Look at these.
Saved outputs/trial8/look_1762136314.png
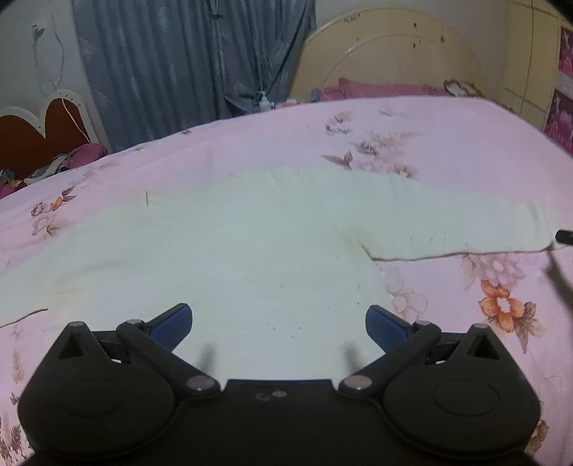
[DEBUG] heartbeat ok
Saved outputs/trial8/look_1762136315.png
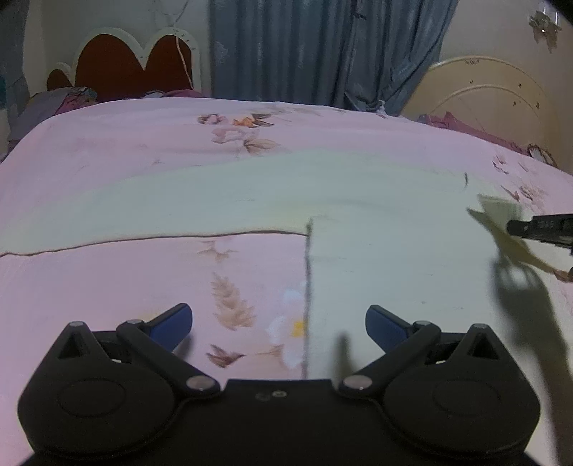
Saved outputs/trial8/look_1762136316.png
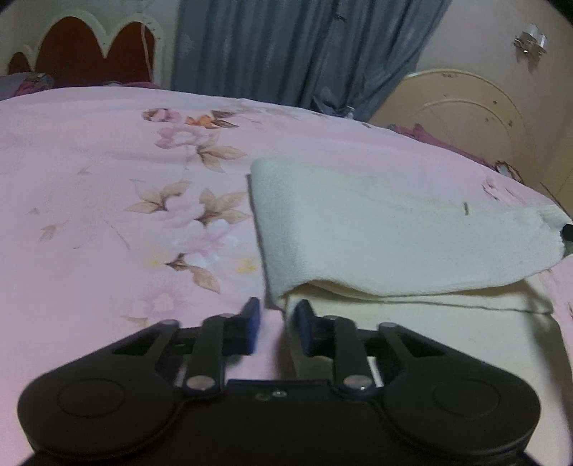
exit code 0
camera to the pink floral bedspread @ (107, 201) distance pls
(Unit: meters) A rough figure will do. 0.18
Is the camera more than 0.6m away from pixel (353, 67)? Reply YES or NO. YES
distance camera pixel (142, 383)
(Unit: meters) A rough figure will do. 0.05
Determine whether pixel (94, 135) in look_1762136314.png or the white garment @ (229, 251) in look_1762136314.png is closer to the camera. white garment @ (229, 251) in look_1762136314.png
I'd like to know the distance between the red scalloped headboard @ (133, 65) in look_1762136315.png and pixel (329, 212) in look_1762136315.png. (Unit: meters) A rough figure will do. 1.75
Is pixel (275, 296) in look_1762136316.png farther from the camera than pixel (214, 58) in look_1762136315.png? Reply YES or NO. NO
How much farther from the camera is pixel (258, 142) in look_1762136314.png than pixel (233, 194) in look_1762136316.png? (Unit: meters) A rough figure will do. 0.21
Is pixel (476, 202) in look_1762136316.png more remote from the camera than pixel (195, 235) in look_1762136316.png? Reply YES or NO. YES
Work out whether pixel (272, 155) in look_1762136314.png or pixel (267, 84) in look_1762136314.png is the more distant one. pixel (267, 84) in look_1762136314.png
